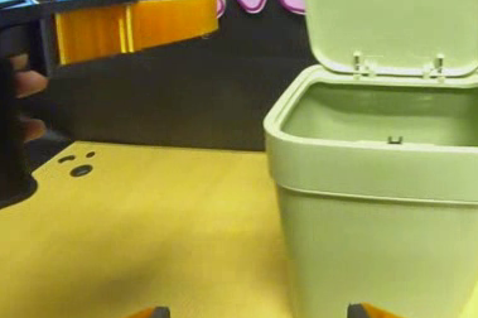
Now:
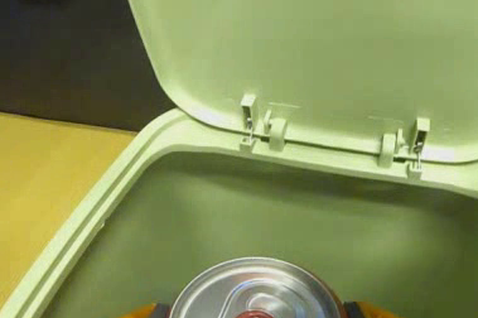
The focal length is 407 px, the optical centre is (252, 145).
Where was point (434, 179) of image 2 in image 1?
[453, 83]
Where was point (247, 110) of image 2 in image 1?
[356, 59]
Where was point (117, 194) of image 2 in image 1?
[302, 92]
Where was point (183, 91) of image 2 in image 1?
[322, 54]
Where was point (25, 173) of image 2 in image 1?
[132, 180]
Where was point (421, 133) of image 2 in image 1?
[440, 59]
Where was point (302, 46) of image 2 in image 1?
[382, 26]
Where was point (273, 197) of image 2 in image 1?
[366, 124]
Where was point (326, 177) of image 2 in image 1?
[396, 101]
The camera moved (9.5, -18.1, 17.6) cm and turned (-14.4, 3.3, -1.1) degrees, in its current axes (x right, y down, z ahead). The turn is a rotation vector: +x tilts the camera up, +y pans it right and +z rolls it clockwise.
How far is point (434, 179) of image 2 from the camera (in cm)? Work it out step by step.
In image 1: (453, 83)
Lens distortion: too large to triangulate
Estimated depth ~ 19.0 cm
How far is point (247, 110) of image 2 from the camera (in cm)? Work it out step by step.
In image 1: (356, 59)
Lens distortion: too large to triangulate
Estimated depth ~ 21.2 cm
